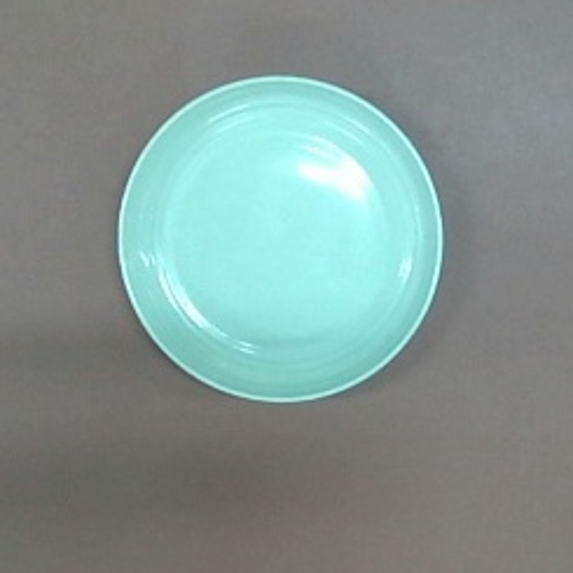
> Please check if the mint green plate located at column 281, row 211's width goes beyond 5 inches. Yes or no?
yes
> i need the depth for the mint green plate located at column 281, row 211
Relative to the camera, the mint green plate located at column 281, row 211 sits at a depth of 57.1 centimeters.
